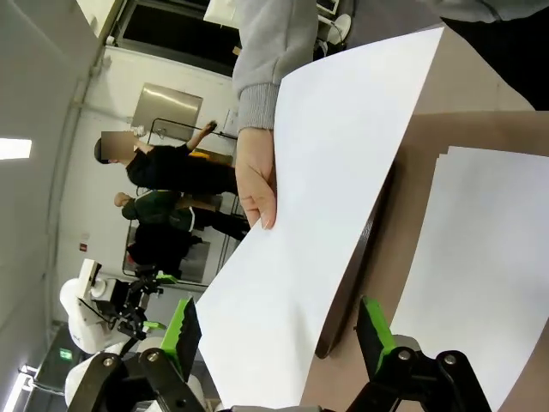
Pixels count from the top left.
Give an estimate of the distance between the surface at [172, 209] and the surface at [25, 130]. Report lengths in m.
Best guess: 1.85 m.
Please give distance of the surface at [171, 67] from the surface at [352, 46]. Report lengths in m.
Best guess: 2.50 m.
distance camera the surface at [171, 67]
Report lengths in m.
Roughly 3.70 m from the viewpoint.
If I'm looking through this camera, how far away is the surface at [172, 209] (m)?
That's 3.31 m.
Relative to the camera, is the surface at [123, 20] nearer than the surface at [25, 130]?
No.
